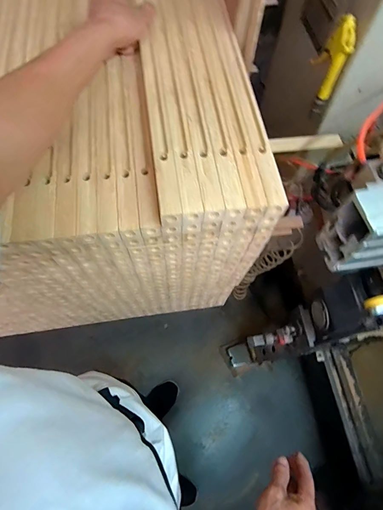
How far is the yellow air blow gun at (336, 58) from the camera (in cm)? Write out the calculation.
Opposite edges: (357, 23), (315, 103)
True span ~ 16.8 cm
Span in the image = sqrt((357 - 315)**2 + (103 - 23)**2) = 90 px
Focal length ~ 310 px
Distance from the camera = focal length * true span / span in the image = 310 * 16.8 / 90 = 57.9 cm
